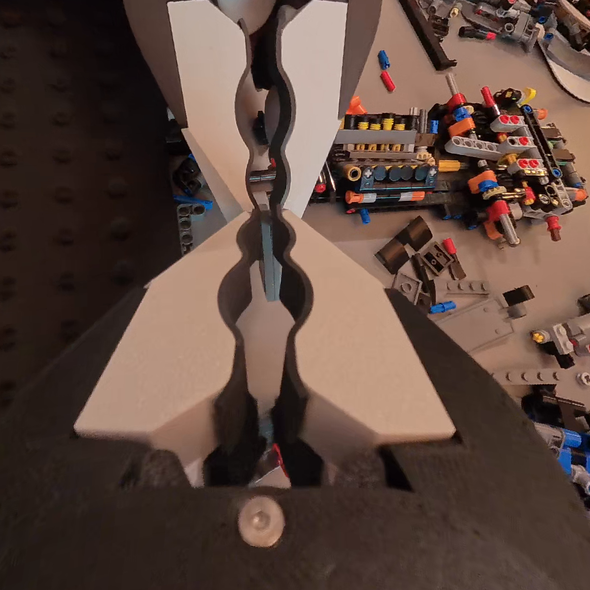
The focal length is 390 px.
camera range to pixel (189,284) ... 9.4 cm
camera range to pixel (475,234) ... 26.1 cm
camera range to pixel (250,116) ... 23.6 cm
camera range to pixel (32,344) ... 15.7 cm
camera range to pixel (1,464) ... 5.9 cm
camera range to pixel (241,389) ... 7.5 cm
